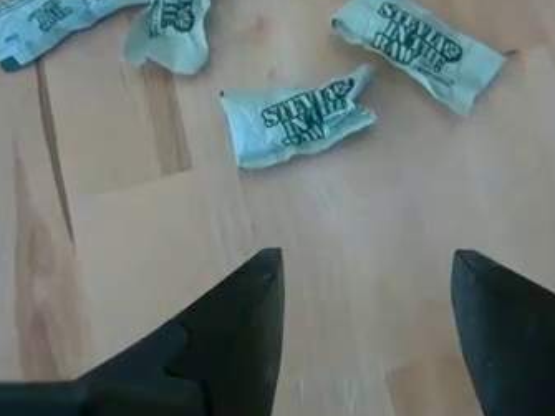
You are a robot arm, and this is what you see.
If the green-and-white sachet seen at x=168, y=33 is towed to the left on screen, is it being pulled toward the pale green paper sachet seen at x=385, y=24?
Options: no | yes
no
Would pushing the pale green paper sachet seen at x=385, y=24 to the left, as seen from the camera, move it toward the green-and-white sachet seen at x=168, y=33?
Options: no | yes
yes
